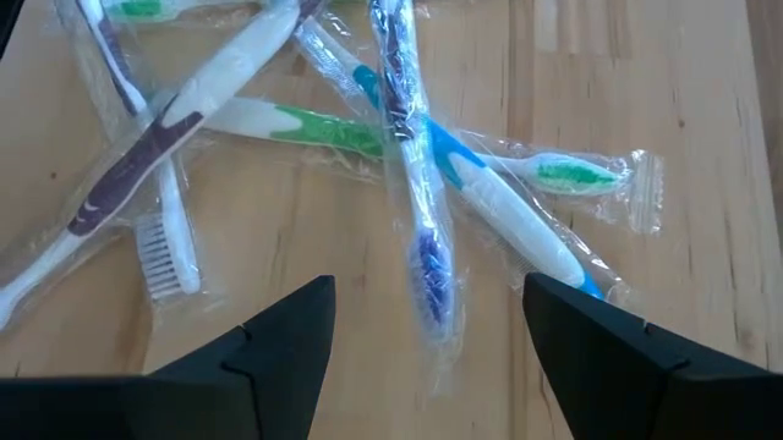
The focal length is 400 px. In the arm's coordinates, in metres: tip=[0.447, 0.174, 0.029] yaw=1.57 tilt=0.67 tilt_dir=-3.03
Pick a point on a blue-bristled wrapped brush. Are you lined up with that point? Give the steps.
Blue-bristled wrapped brush: pixel (416, 183)
Going straight down, the gripper lands at: (437, 298)
Error right in the picture ≈ -0.006 m
Error up in the picture ≈ 0.035 m
Picture right, in the arm's axes = (cos(yaw), sin(yaw)) = (cos(1.57), sin(1.57)) = (0.001, 1.000)
Picture up, in the arm's axes = (-sin(yaw), cos(yaw)) = (-1.000, 0.001)
Move = error right · picture right + error up · picture up = -0.006 · (0.001, 1.000) + 0.035 · (-1.000, 0.001) = (-0.035, -0.006) m
Goal = tip + move = (0.447, 0.174) + (-0.035, -0.006) = (0.412, 0.168) m
Distance to move = √((-0.035)² + (-0.006)²) = 0.036 m
Lined up (within 0.02 m)? 0.036 ≥ 0.02, so no
